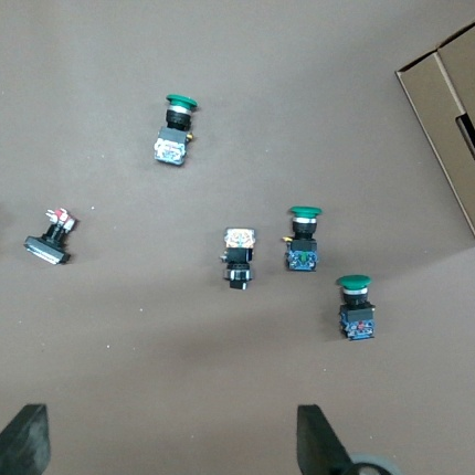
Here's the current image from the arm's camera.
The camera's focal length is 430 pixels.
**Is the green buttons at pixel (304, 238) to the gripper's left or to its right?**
It's right for the green buttons at pixel (304, 238).

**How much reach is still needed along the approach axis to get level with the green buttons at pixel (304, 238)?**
Approx. 37.3 cm.

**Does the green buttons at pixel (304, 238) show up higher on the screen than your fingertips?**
Yes.

